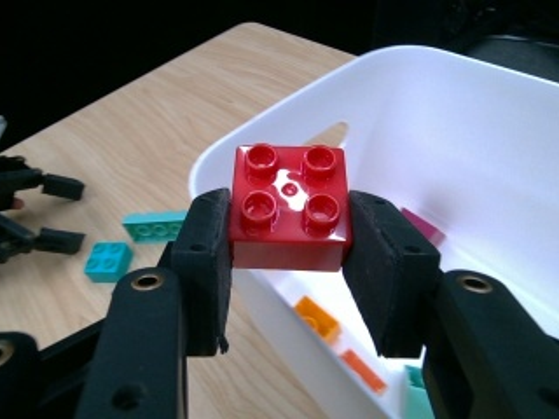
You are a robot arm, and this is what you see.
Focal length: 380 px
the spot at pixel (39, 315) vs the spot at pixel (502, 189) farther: the spot at pixel (39, 315)
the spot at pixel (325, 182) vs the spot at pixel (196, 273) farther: the spot at pixel (325, 182)
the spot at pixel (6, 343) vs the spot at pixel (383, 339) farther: the spot at pixel (383, 339)
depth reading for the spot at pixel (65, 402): 5.9 cm
